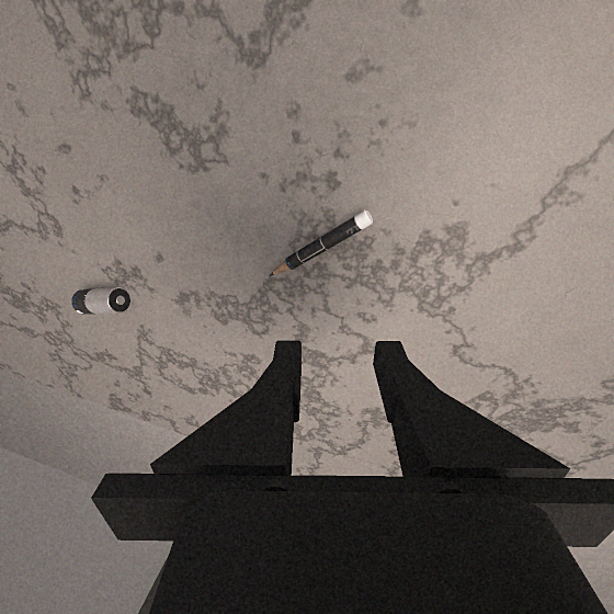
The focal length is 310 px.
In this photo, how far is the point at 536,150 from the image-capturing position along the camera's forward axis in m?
0.163

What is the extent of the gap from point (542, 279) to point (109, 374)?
48.7cm

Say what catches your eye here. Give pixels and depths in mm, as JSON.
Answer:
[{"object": "pen", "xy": [326, 241], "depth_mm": 213}, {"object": "battery", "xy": [101, 300], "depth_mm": 293}]

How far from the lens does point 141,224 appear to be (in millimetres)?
260

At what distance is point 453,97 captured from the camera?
160mm

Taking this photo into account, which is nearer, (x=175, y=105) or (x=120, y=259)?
(x=175, y=105)

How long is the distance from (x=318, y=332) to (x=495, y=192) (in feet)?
0.543

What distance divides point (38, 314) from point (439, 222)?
0.459 m

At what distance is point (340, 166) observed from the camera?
193 millimetres

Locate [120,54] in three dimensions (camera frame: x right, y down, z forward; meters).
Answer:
(-0.117, -0.158, 0.191)

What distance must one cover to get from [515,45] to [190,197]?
0.695ft

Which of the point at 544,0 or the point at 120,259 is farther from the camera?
the point at 120,259

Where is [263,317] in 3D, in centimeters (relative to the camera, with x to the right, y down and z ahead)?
(-4.0, 1.0, 28.3)

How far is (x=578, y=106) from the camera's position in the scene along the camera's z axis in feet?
0.492

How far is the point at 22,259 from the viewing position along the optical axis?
32.8 centimetres

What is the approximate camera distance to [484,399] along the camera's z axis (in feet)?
0.879

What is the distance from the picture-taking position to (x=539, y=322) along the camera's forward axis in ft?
0.709

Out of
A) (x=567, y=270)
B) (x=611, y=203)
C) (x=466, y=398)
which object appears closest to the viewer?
(x=611, y=203)
